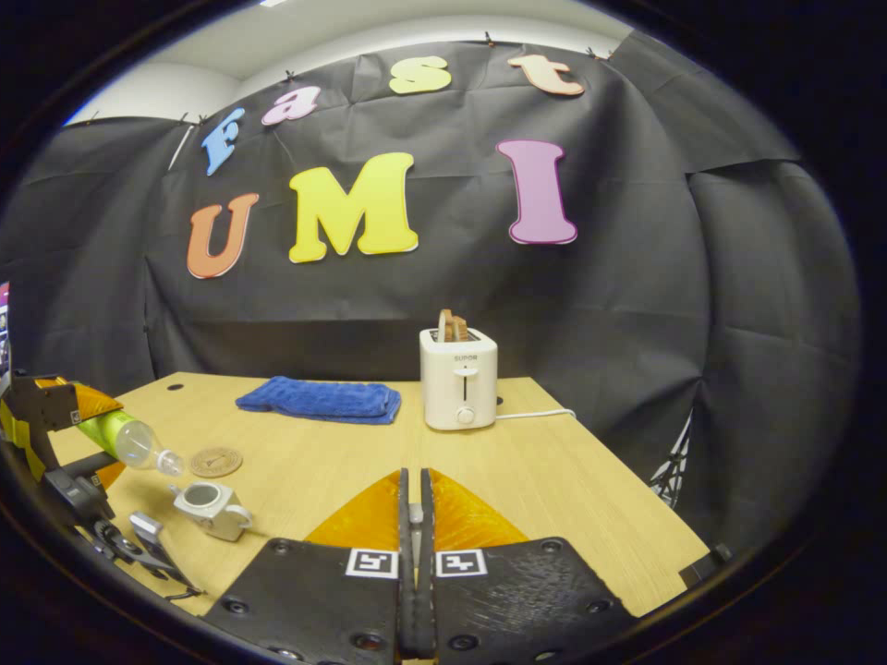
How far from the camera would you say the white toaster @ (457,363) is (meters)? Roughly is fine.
It's about 0.47 m away.
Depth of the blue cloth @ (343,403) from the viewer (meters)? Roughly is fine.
It's about 0.61 m away.
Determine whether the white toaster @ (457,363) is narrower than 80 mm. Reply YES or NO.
NO
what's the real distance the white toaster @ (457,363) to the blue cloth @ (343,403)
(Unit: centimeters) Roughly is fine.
About 27 cm apart.
